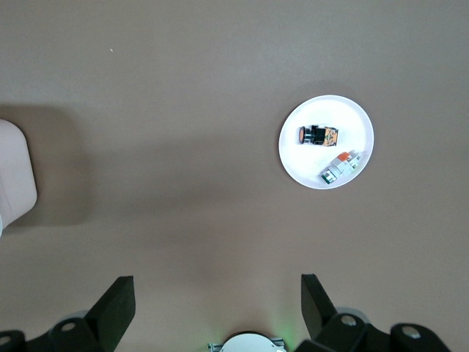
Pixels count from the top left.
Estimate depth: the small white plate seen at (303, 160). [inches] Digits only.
22.6
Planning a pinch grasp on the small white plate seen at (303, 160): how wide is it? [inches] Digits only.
7.3
